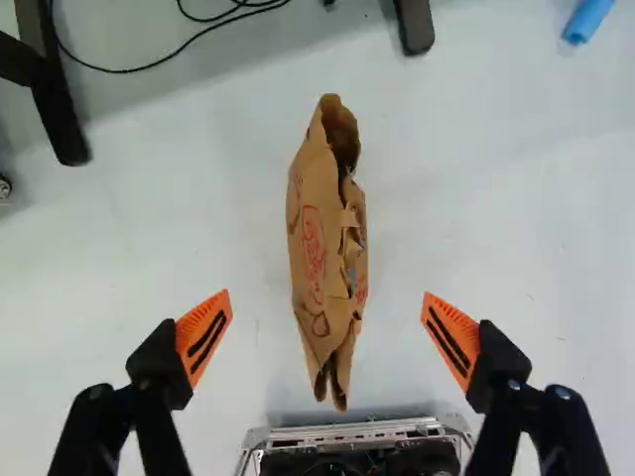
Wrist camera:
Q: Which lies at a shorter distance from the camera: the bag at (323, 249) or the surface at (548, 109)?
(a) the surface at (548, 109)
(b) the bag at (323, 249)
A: (b) the bag at (323, 249)
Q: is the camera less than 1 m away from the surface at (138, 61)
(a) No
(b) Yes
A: (b) Yes
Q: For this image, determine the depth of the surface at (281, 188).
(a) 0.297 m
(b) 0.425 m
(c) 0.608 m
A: (c) 0.608 m
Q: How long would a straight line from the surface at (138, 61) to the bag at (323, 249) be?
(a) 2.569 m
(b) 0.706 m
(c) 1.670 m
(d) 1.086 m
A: (b) 0.706 m
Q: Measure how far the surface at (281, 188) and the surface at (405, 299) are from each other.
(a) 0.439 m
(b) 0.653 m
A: (a) 0.439 m
